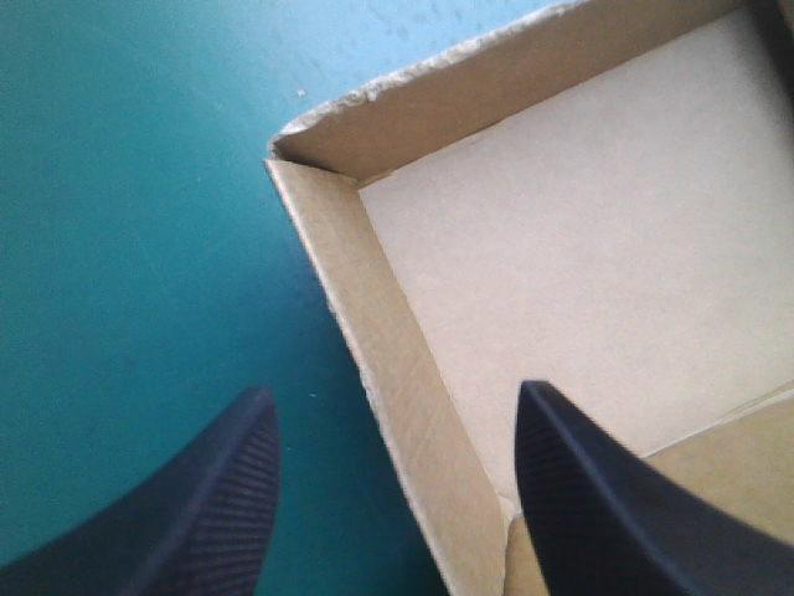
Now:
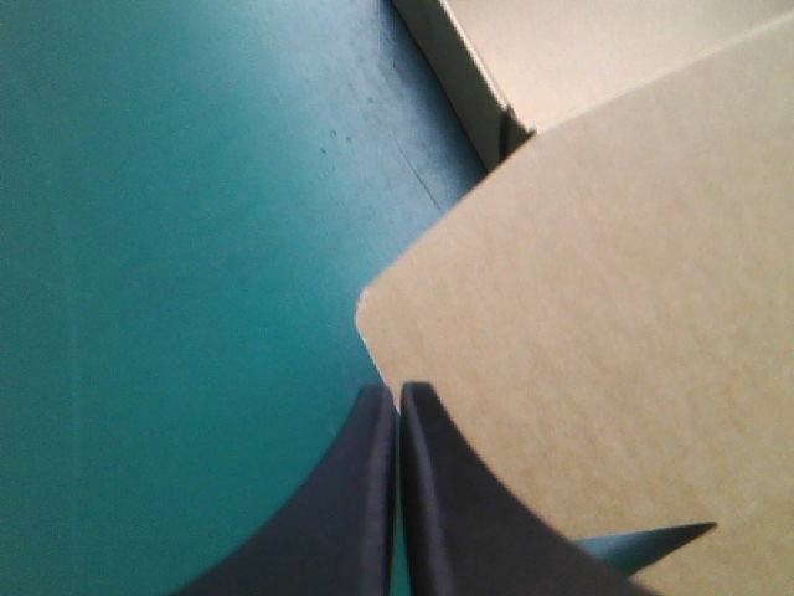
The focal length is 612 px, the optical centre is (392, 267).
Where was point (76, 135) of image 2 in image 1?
out of view
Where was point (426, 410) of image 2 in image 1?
on the gripper
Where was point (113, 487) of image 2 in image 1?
out of view
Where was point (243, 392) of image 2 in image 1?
out of view
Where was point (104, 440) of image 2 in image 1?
out of view
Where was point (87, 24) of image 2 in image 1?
out of view
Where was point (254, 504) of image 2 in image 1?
out of view
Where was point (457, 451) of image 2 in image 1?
on the gripper
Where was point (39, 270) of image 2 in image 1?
out of view
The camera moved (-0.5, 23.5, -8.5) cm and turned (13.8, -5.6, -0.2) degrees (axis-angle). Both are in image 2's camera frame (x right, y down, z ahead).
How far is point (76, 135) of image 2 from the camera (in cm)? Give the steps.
Same point in image 1: out of view, so can't triangulate
Depth ≈ 37.5 cm
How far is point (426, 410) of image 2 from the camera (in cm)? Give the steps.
Same point in image 1: it moves with the camera, so can't triangulate
Depth ≈ 10.3 cm
